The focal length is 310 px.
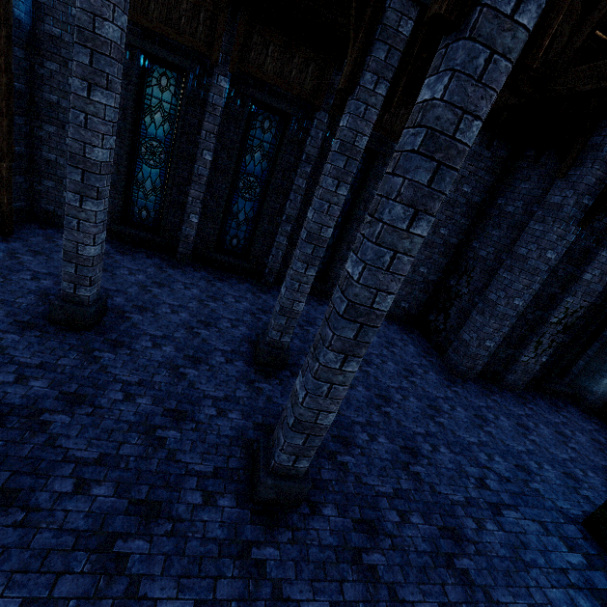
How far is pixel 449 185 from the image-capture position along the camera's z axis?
2.75 metres

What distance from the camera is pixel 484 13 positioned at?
2.23 metres

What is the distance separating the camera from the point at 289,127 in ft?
30.5

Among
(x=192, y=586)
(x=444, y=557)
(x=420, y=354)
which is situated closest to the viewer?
(x=192, y=586)

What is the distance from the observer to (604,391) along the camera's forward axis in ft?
37.1

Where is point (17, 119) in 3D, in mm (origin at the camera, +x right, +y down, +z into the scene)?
(-7352, -4747, 7907)

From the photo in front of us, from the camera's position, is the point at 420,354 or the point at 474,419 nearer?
the point at 474,419

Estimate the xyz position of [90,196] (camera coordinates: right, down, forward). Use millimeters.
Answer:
(-3504, -1761, 5055)

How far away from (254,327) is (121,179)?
617 cm

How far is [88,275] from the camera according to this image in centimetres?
561

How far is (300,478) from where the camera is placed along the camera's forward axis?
4.21 metres

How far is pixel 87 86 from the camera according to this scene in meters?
4.44

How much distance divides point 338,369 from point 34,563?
351 centimetres

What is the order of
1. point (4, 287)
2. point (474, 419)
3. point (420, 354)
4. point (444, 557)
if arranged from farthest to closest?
point (420, 354)
point (474, 419)
point (4, 287)
point (444, 557)

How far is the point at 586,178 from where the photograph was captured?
7.67 meters

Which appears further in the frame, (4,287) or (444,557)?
(4,287)

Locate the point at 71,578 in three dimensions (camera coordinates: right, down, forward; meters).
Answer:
(-2.23, 2.65, 2.97)

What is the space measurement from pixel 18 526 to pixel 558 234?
38.3ft

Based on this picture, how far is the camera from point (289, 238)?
10.9 metres

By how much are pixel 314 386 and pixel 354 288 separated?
4.11 feet

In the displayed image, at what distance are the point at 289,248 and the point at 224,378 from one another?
608 centimetres

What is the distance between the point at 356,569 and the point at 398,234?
4.16 metres
